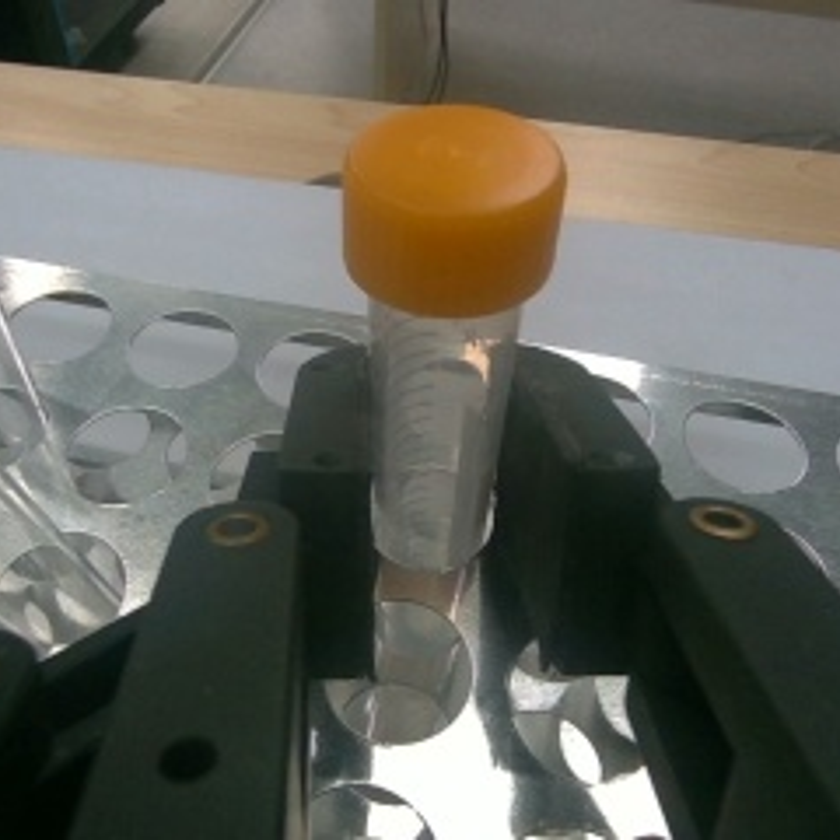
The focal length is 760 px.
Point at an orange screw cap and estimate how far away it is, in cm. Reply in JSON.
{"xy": [460, 267], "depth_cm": 6.6}
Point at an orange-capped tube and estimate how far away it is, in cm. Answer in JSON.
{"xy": [460, 201], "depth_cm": 6.3}
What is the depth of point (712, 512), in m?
0.075
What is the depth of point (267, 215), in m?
0.272
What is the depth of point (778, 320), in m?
0.245
